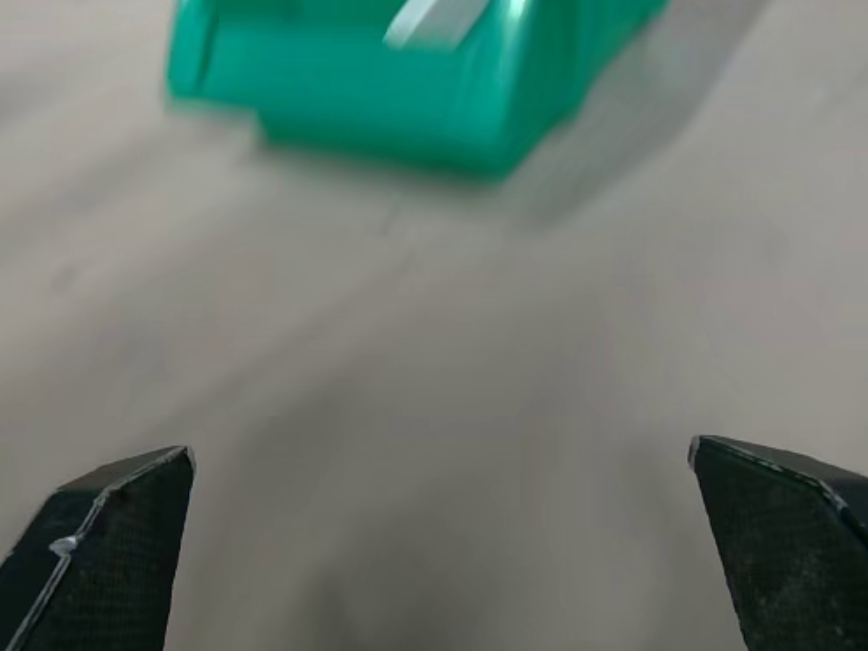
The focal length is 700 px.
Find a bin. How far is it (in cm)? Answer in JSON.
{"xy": [486, 97], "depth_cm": 16.9}
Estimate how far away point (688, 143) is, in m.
0.18
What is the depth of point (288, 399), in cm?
14.3
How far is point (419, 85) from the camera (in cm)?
18.0
